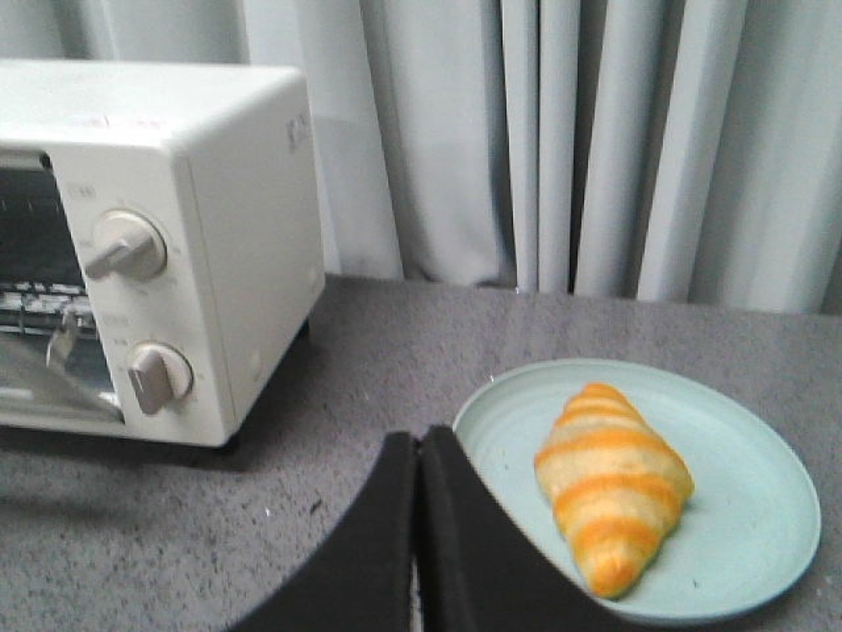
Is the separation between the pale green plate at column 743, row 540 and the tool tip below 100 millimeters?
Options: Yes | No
No

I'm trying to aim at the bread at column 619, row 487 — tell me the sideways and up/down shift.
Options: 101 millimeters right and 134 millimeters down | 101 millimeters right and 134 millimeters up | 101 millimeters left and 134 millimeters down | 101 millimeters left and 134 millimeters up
101 millimeters right and 134 millimeters down

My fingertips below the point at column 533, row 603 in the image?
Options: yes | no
no

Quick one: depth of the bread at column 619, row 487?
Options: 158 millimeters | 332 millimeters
332 millimeters

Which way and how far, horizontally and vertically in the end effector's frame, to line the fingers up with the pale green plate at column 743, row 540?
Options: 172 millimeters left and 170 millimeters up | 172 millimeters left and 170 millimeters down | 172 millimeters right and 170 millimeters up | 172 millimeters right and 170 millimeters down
172 millimeters right and 170 millimeters down

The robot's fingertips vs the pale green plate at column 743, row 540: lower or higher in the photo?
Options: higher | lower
higher

